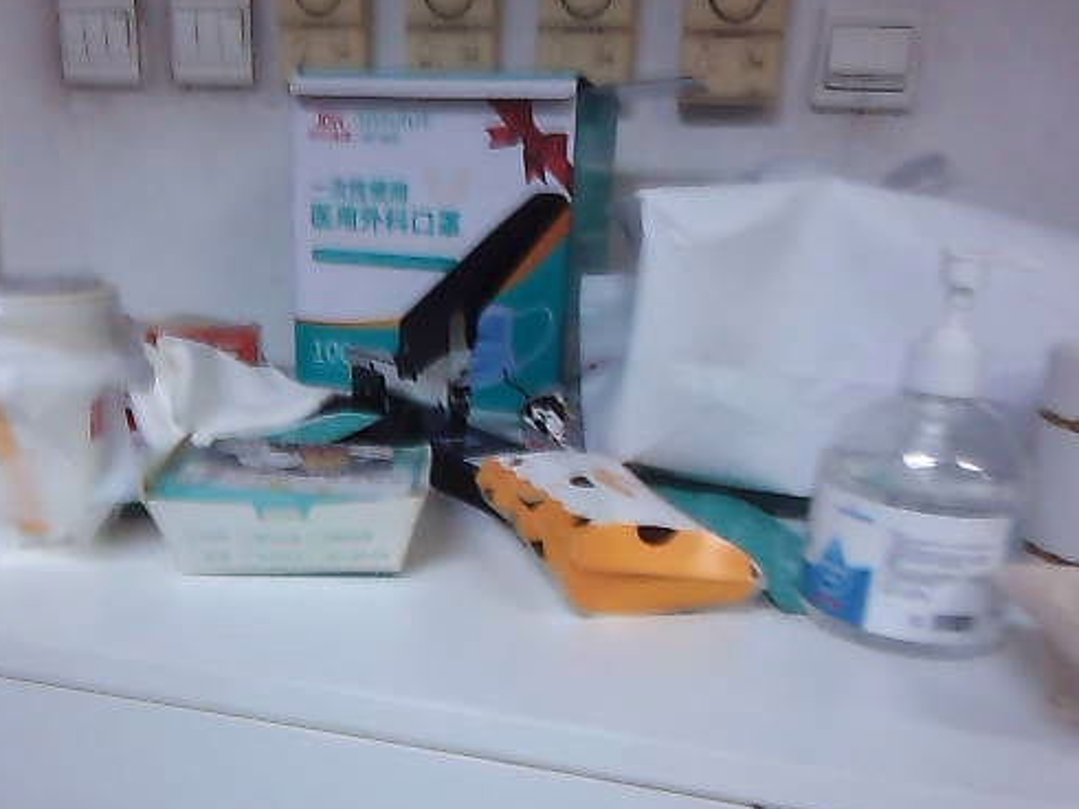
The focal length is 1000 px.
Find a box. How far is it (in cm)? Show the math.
Pixel: (453, 194)
Endpoints: (295, 252), (605, 257)
Size in the image = √((605 - 295)² + (257 - 252)²) = 310 px
Physical size ≈ 25.7 cm
Distance = focal length · physical size / size in the image = 1000 · 25.7 / 310 = 82.9 cm
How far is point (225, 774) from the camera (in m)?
0.394
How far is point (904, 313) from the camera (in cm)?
50.4
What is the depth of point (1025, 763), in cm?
34.1
